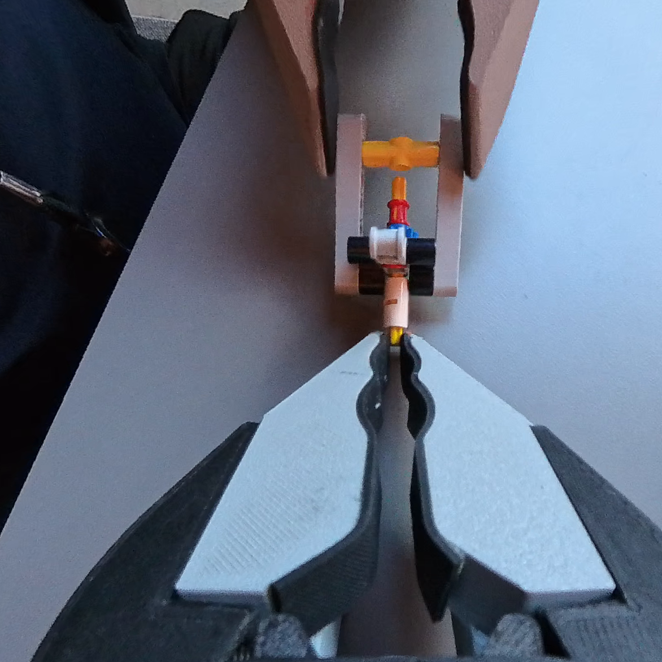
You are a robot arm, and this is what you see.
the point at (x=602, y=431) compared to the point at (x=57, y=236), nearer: The point at (x=602, y=431)
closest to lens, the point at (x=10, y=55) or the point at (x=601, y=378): The point at (x=601, y=378)
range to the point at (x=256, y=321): 7 inches
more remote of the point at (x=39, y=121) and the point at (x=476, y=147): The point at (x=39, y=121)
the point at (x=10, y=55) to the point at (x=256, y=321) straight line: 7 inches
